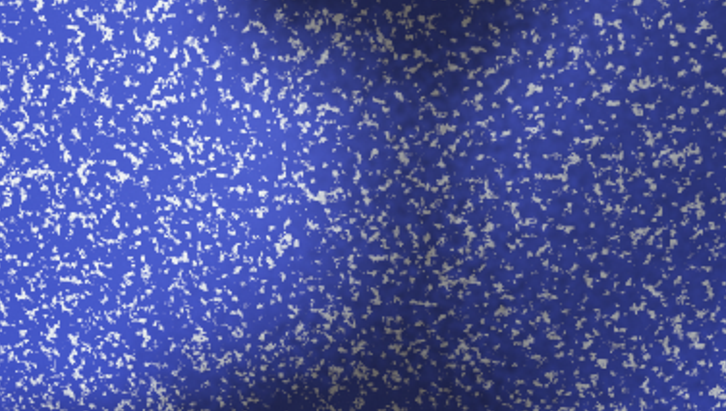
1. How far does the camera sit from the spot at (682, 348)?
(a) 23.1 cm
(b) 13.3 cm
b
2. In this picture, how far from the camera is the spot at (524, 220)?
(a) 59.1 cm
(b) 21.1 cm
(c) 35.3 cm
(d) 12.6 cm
d
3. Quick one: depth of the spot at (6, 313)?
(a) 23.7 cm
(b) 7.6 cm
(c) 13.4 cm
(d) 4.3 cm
c
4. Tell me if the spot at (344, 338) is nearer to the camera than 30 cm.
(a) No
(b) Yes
b
